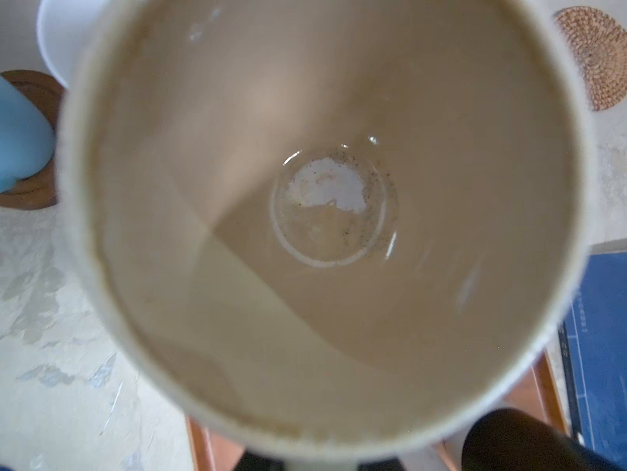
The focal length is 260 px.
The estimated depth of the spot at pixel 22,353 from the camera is 221 millimetres.
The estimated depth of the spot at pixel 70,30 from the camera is 155 millimetres.
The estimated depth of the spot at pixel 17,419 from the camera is 218 millimetres.
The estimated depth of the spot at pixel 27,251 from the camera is 226 millimetres.
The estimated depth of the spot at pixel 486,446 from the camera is 182 millimetres.
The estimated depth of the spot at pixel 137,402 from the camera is 223 millimetres.
